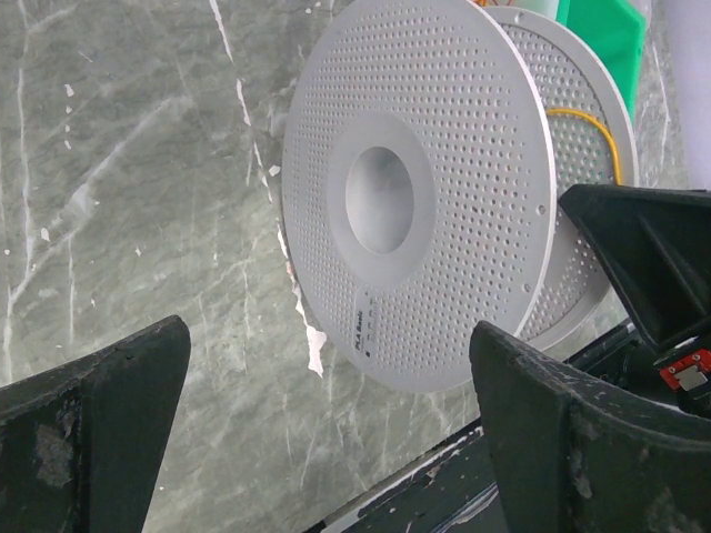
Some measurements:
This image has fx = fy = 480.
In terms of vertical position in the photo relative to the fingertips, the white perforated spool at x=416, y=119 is further up.
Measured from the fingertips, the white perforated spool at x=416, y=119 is 11.1 centimeters away.
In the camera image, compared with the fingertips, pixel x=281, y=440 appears lower.
